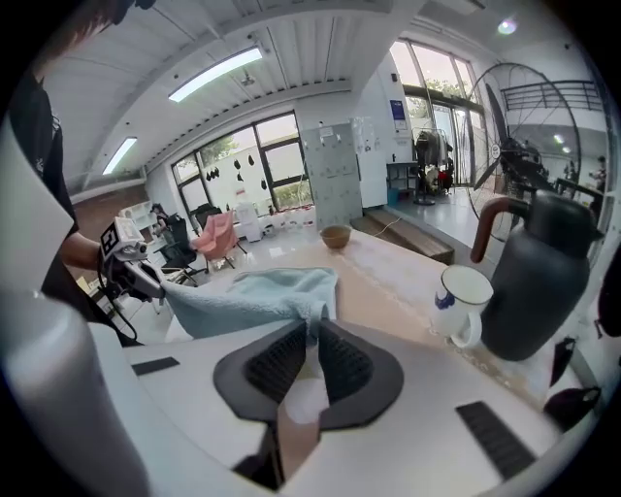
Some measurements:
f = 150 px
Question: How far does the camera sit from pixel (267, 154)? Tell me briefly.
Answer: The distance between the lens and pixel (267, 154) is 2.91 m.

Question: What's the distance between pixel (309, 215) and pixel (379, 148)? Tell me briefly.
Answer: Between pixel (309, 215) and pixel (379, 148), the distance is 1.90 m.

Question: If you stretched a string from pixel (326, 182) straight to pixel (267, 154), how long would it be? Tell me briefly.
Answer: The vector from pixel (326, 182) to pixel (267, 154) has a length of 1.60 m.

